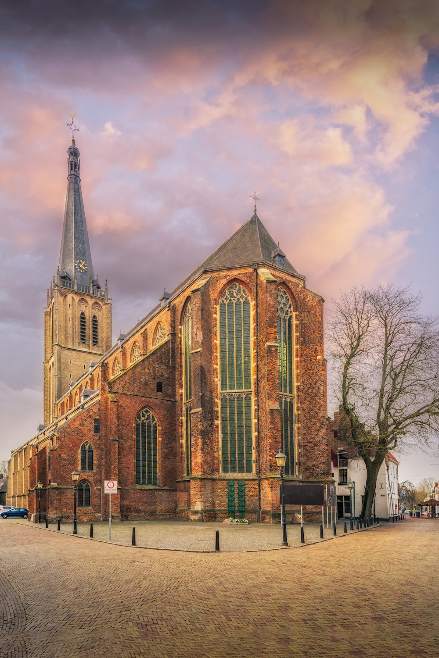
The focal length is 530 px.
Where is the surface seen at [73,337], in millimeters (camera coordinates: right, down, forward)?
(-20123, 1184, 73500)

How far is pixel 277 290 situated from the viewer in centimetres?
3466

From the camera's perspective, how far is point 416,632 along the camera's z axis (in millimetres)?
8234

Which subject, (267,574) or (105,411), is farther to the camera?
(105,411)

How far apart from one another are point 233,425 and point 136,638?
2492 cm

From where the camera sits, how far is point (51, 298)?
7506 centimetres

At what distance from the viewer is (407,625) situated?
8.59m

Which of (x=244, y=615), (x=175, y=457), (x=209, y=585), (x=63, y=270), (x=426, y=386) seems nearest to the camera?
(x=244, y=615)

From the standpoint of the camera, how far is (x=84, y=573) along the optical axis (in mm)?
13148

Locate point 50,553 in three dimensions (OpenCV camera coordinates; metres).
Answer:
(-5.50, 7.32, 17.33)

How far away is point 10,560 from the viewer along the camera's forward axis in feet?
52.3

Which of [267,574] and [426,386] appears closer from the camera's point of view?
[267,574]

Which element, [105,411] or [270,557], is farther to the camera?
[105,411]

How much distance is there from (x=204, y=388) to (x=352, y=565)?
1893 cm

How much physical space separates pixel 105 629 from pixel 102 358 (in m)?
59.2

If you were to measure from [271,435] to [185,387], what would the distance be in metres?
8.50

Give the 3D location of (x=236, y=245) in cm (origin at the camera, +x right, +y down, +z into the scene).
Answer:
(122, -585, 3741)

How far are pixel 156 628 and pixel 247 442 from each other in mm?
23934

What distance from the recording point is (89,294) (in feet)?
250

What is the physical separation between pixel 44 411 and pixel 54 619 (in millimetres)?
70401

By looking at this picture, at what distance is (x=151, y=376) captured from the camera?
1436 inches

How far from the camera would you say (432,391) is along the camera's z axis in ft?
98.4

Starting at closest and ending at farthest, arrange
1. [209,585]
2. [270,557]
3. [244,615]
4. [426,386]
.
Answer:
[244,615] < [209,585] < [270,557] < [426,386]
